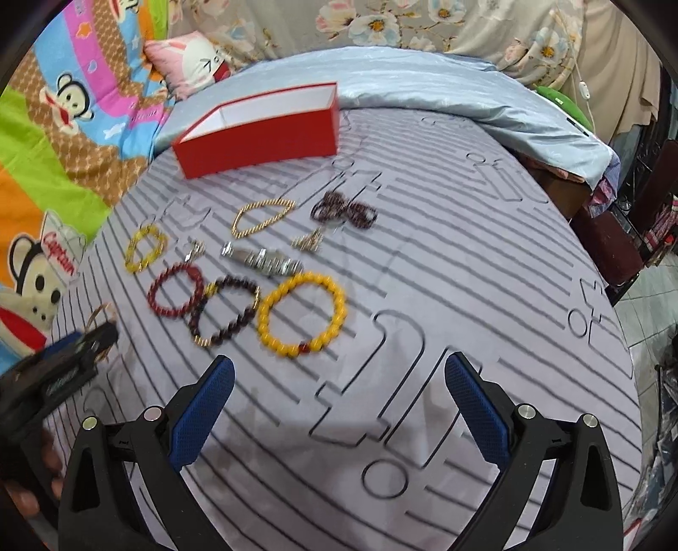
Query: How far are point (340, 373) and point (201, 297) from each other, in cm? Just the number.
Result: 13
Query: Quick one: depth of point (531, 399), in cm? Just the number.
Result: 12
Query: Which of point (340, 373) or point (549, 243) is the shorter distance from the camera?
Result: point (340, 373)
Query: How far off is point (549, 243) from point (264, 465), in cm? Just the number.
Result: 30
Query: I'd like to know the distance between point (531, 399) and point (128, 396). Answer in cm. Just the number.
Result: 30
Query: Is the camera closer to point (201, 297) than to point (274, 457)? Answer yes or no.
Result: No.
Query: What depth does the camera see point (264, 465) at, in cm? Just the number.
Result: 12
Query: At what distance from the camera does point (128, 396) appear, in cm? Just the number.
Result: 15
